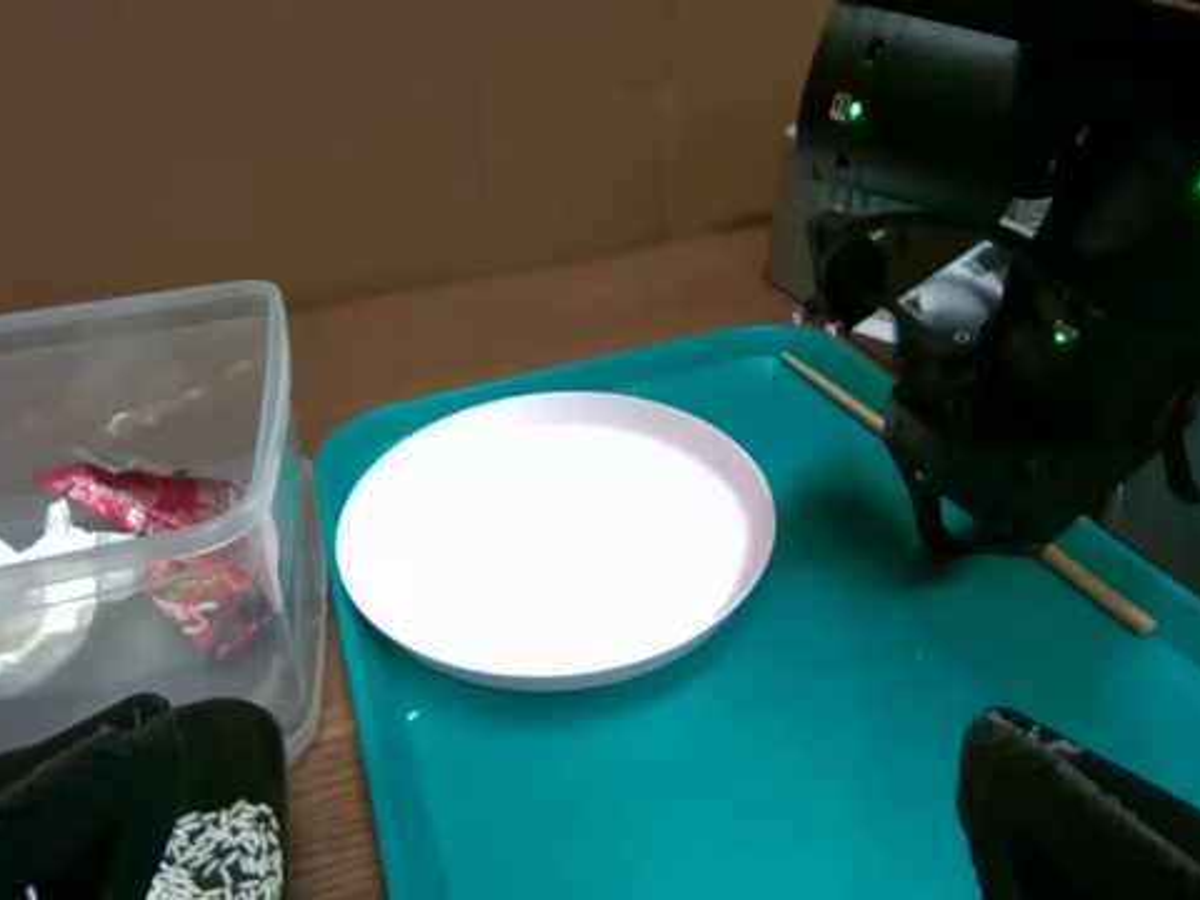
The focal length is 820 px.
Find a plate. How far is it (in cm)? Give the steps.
Location: (558, 526)
Edge pixels: (336, 541), (773, 541)
Apparent size = 773 − 336 = 437 px
True size ≈ 18.3 cm
Depth = focal length × true size ÷ apparent size = 820 × 18.3 ÷ 437 = 34.3 cm
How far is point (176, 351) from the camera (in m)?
0.361
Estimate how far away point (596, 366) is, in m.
0.467
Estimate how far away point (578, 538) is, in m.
0.361
